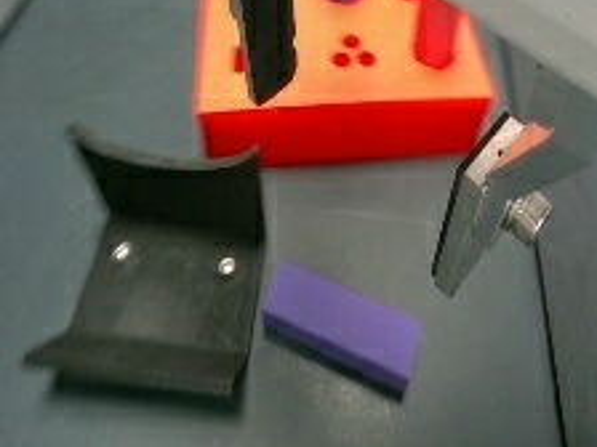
The overall length of the purple bar @ [374, 339] works out to 10 cm.
The purple bar @ [374, 339] appears at a camera distance of 26 cm.
